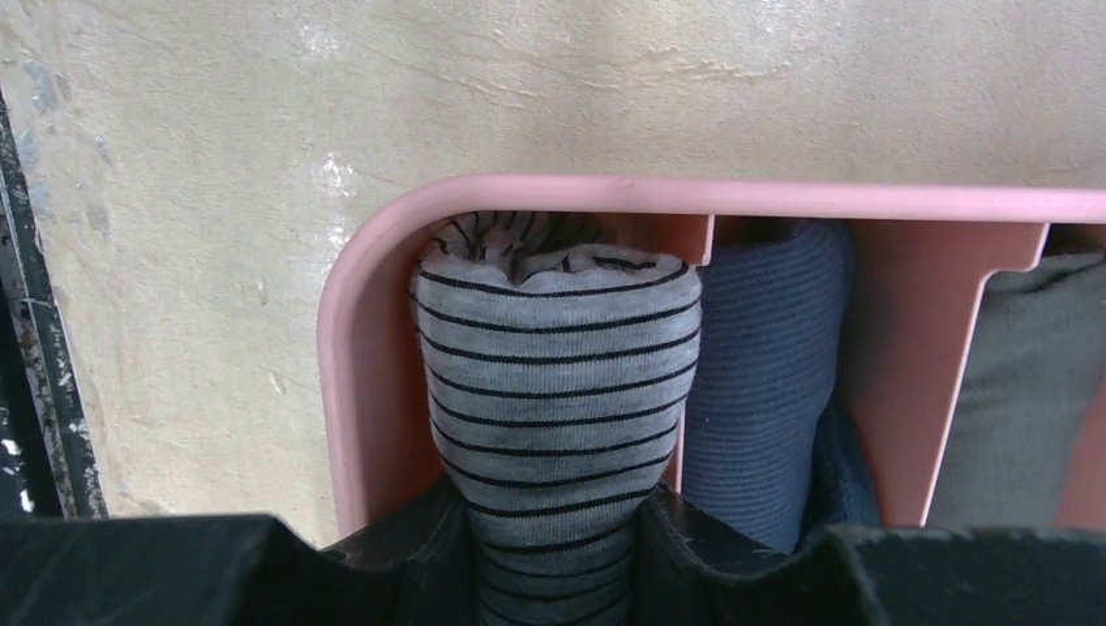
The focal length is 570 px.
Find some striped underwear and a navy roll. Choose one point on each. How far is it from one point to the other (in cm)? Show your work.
Striped underwear: pixel (557, 390), depth ≈ 9.1 cm
Navy roll: pixel (755, 378), depth ≈ 12.7 cm
Difference in the image plane ≈ 4.4 cm
Depth difference = 12.7 - 9.1 = 3.6 cm
Straight-line distance = sqrt(difference in the image plane^2 + depth difference^2) = sqrt(4.4^2 + 3.6^2) = 5.7 cm
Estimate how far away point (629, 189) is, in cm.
8.6
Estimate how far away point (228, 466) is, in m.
0.192
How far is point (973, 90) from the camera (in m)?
0.166
